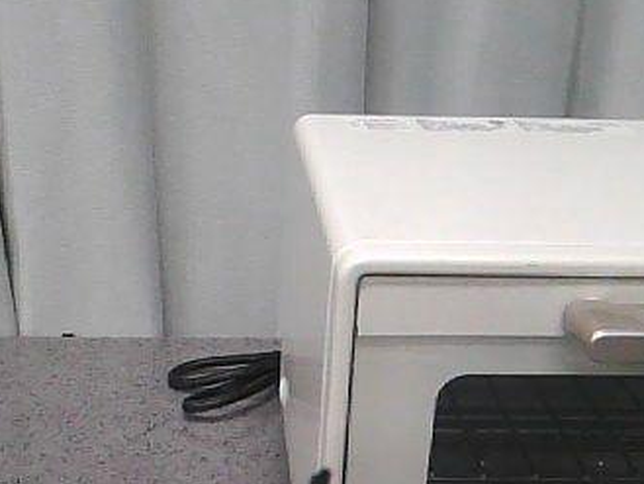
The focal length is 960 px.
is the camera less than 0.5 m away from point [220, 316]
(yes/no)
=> no
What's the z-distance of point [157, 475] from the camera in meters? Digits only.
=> 0.542
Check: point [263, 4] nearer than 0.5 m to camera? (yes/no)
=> no
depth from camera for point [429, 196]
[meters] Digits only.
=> 0.388
